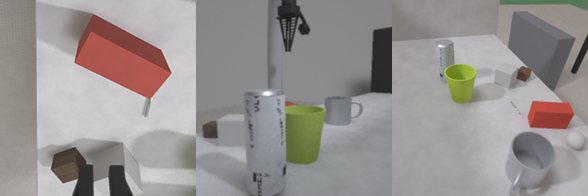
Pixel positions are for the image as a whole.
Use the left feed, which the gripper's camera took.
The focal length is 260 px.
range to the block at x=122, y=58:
271 mm.
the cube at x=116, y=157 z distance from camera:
405 mm.
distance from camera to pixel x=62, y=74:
354 mm.
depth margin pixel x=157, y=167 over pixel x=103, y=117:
60 mm.
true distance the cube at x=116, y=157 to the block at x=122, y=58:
192 mm.
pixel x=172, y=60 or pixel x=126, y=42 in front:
Pixel x=126, y=42.
